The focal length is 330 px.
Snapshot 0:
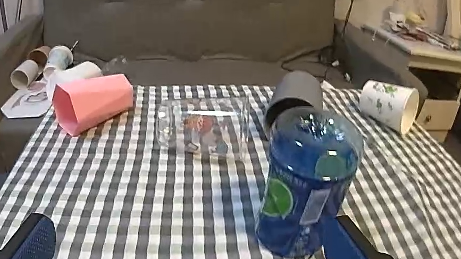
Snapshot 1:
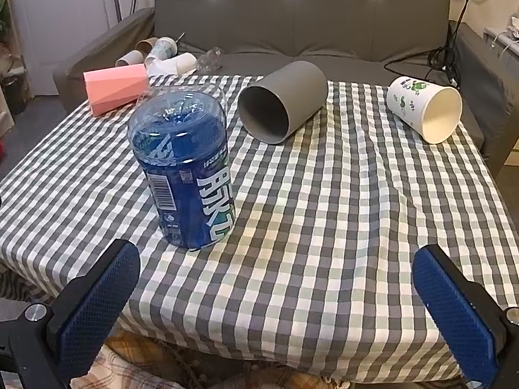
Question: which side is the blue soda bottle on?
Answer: Left.

